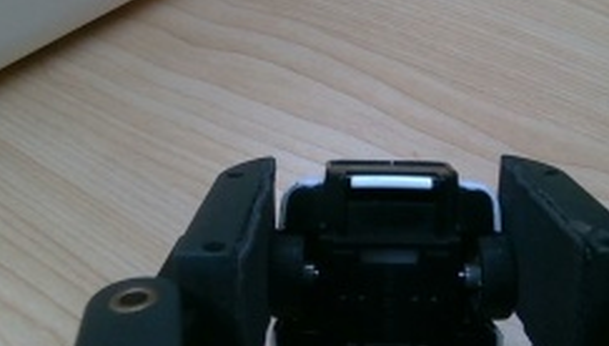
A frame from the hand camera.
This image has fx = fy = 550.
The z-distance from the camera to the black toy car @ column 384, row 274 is 0.088 meters.
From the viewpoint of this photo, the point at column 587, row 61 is 0.203 meters away.
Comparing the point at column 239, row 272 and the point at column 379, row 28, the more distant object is the point at column 379, row 28.
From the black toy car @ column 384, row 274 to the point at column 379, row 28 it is 0.147 meters.
